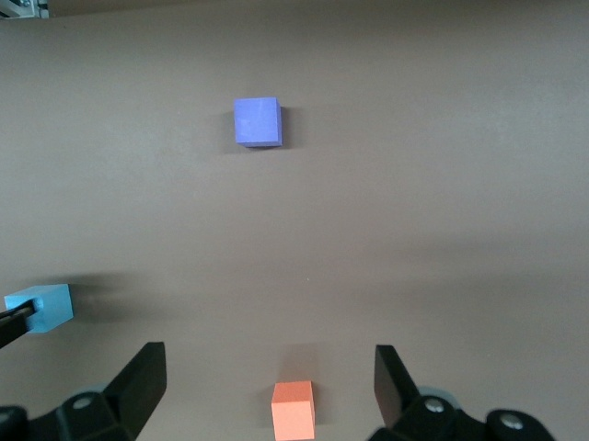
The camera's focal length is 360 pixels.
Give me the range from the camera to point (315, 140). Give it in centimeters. 55.1cm
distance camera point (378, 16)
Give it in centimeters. 52.6cm
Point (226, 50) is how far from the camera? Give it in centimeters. 54.2cm
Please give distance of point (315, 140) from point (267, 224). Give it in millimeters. 152mm
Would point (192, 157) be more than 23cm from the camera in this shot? yes
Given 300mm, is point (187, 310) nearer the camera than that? no
